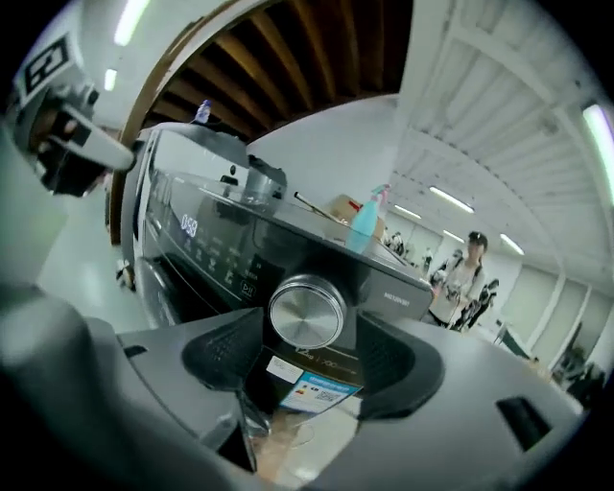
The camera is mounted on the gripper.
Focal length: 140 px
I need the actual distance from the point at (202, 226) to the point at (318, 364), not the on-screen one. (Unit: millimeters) I'd say 203 mm.
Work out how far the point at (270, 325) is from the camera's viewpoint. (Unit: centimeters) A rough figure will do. 14 cm.
